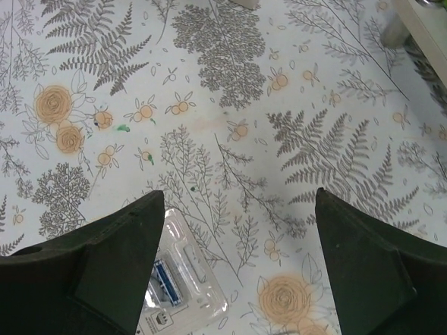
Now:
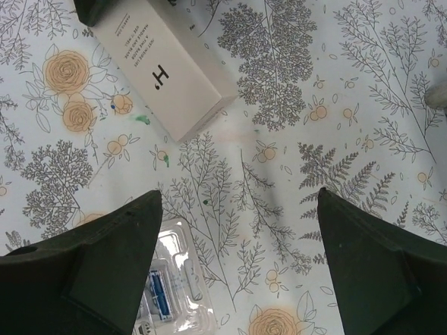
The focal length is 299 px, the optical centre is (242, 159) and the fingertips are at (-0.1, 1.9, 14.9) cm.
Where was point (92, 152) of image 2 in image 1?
[87, 167]
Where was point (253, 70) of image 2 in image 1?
[211, 59]
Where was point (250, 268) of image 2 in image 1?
[247, 242]
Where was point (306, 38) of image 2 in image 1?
[253, 18]
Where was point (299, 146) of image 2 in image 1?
[268, 117]
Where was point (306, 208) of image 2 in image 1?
[288, 173]
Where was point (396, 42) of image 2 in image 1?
out of view
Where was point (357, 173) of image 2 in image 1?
[330, 128]
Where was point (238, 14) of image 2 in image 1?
[187, 14]
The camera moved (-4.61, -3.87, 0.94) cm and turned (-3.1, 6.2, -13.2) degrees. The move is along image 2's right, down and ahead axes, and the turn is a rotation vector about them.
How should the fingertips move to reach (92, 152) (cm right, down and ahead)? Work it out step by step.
In image 1: (87, 167)
Lens distortion: small
Corrected for the turn = (87, 167) rotated by (3.1, -6.2, 13.2) degrees = (47, 109)
Shift in x = 47 - 92 = -45 px
Pixels from centre = 47 - 242 = -195 px
Depth = (focal length * move right - pixels from centre * move ahead) / shift = (299 * (-4.61) - (-195) * 0.94) / (-45) = (-1378.39 - (-183.3)) / (-45) = -1195.09 / (-45) = 26.6 cm
Right of the camera = (x - centre x) * depth / focal length = (92 - 242) * 26.6 / 299 = -13.3 cm
Down from the camera = (y - centre y) * depth / focal length = (152 - 159) * 26.6 / 299 = -0.6 cm
From the fingertips = (right, down, depth) - fingertips = (-13.3, -0.6, 26.6) - (-0.1, 1.9, 14.9) = (-13.2, -2.5, 11.7) cm
Between the fingers? no
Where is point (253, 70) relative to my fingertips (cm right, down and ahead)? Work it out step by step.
In image 1: (211, 59)
Lens distortion: small
Corrected for the turn = (211, 59) rotated by (3.1, -6.2, 13.2) degrees = (204, 31)
Shift in x = 204 - 253 = -49 px
Pixels from centre = 204 - 242 = -38 px
Depth = (focal length * move right - pixels from centre * move ahead) / shift = (299 * (-4.61) - (-38) * 0.94) / (-49) = (-1378.39 - (-35.72)) / (-49) = -1342.67 / (-49) = 27.4 cm
Right of the camera = (x - centre x) * depth / focal length = (253 - 242) * 27.4 / 299 = 1.0 cm
Down from the camera = (y - centre y) * depth / focal length = (70 - 159) * 27.4 / 299 = -8.2 cm
From the fingertips = (right, down, depth) - fingertips = (1.0, -8.2, 27.4) - (-0.1, 1.9, 14.9) = (1.1, -10.1, 12.5) cm
Between the fingers? no
